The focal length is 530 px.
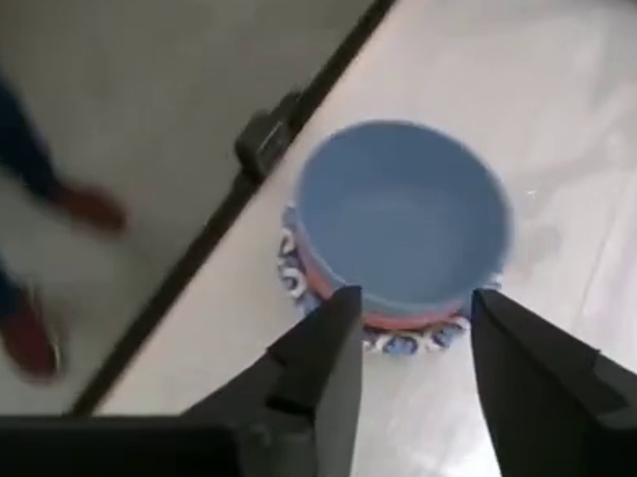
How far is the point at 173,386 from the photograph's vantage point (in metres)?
0.467

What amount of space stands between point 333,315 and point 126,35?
1698 mm

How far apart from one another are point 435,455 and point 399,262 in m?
0.186

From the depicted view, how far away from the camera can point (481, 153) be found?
20.72 inches

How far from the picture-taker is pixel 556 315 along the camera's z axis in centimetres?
47.3

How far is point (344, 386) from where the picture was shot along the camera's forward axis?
0.076 m

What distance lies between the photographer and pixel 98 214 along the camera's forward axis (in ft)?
4.353

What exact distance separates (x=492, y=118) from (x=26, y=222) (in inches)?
49.43

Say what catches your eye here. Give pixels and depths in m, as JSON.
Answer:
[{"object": "blue bowl", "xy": [404, 218], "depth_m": 0.388}]

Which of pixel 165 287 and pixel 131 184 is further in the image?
pixel 131 184

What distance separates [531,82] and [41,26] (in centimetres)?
154.2

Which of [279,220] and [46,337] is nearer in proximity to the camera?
[279,220]

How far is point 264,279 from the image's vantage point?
1.623 feet

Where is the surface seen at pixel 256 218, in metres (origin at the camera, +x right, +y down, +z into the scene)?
(-0.058, -0.019, 0.513)

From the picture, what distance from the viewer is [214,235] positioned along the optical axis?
50.8 centimetres

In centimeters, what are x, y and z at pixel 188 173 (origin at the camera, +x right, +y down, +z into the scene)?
(-34.2, -17.4, 142.3)

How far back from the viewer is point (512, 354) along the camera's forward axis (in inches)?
3.02

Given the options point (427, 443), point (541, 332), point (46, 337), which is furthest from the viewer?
point (46, 337)
